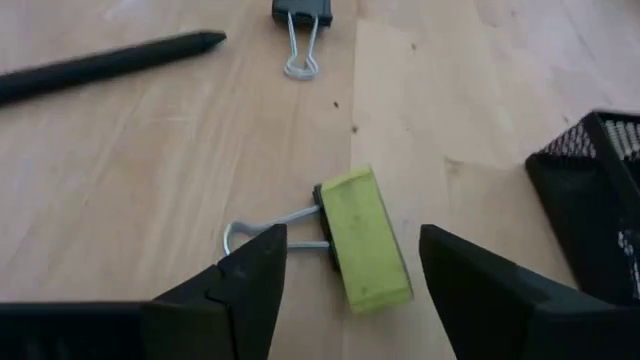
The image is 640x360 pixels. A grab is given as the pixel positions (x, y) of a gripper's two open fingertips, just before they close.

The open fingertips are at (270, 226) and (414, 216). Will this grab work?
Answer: Yes

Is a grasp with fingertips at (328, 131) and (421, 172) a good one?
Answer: No

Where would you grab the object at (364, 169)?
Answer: [[297, 254], [403, 238]]

